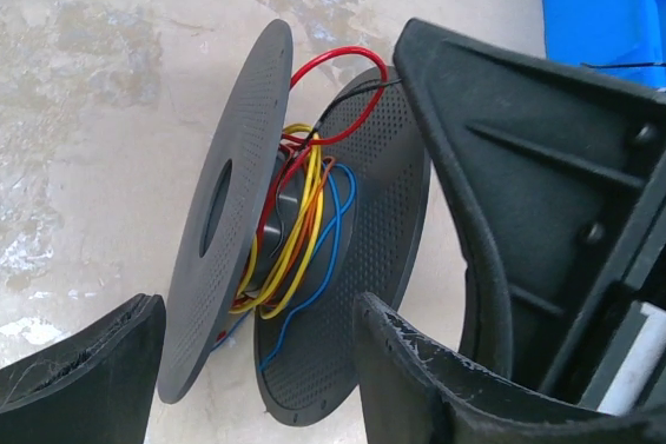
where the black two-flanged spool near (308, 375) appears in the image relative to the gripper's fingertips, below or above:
Below.
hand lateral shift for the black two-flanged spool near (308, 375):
Right 2.0 centimeters.
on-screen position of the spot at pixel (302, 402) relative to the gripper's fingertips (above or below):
Below.
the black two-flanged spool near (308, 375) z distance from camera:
24.9 centimeters.
